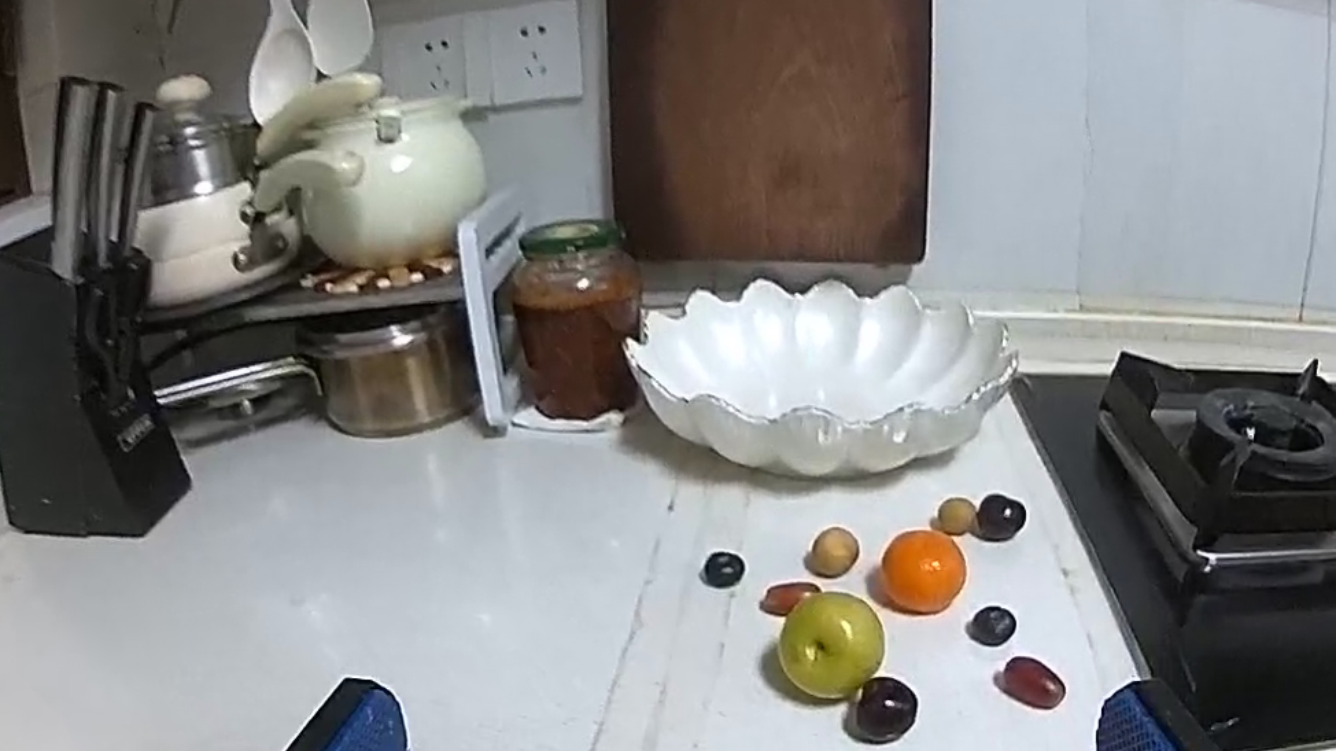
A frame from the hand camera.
Query: What is the direct line distance between the jar at pixel (x=572, y=295) and the dark glossy round cherry at pixel (x=885, y=710) (cm)?
Result: 39.2 centimeters
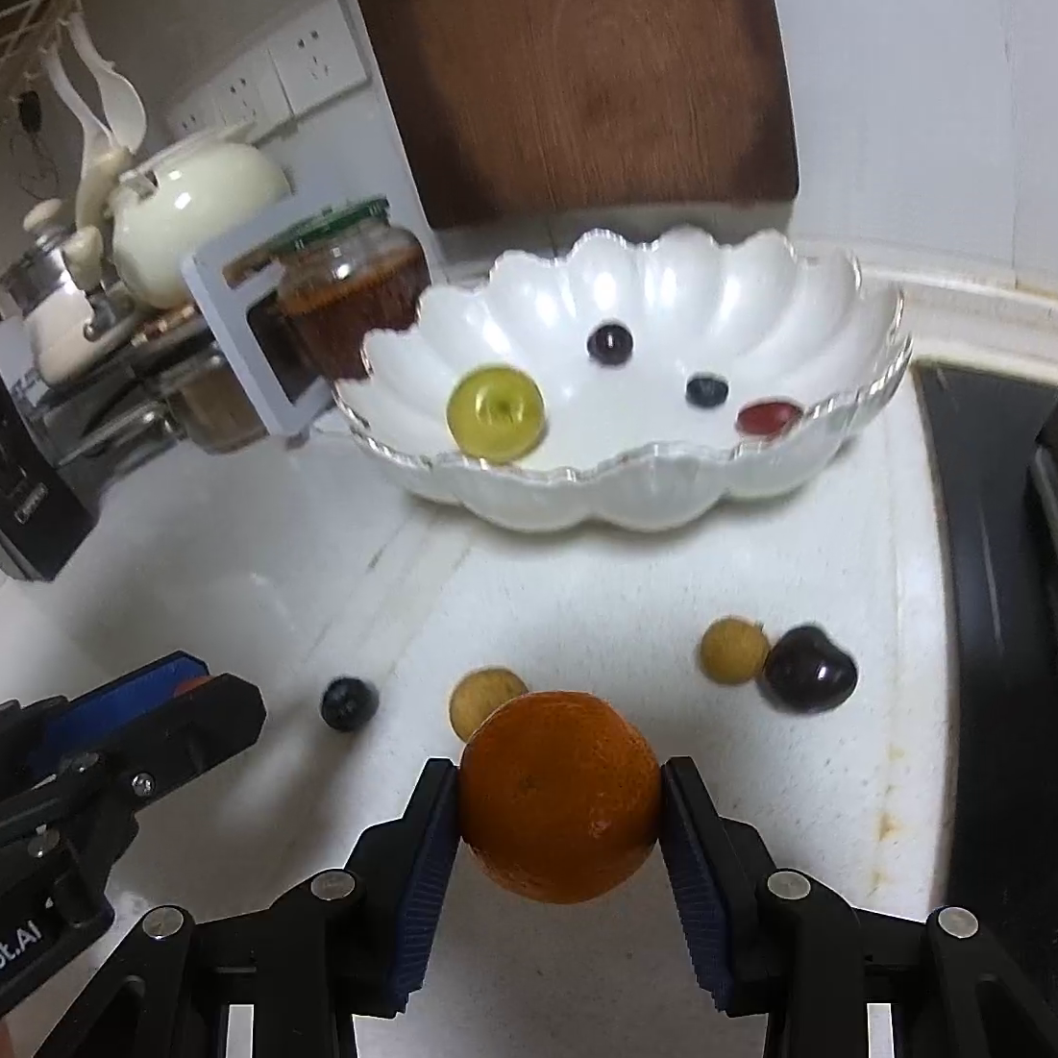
Query: What is the direct line distance between the scalloped white bowl at pixel (x=754, y=313) and the blueberry at pixel (x=349, y=700) (cm)?
Result: 31.6 centimeters
